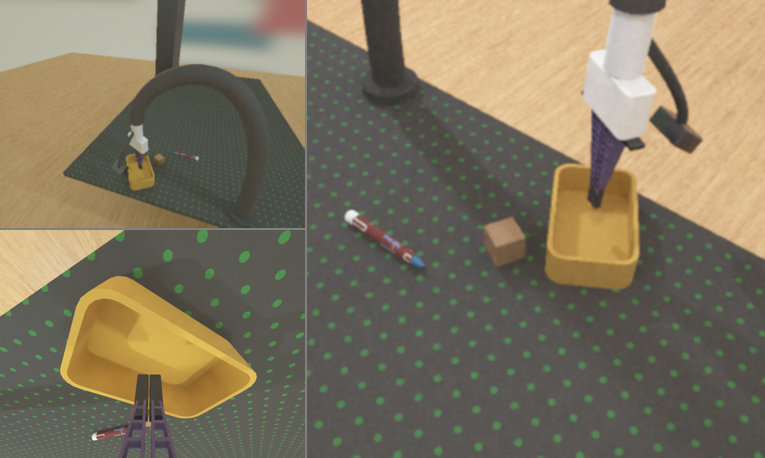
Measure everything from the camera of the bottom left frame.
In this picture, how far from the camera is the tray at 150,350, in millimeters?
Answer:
151 millimeters
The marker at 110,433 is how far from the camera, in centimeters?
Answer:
28.6 centimeters
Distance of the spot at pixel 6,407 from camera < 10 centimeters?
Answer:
no
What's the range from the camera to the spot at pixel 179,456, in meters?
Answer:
0.448 meters
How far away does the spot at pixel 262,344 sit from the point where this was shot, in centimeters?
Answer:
15.0 centimeters
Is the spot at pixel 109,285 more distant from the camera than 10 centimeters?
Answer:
no
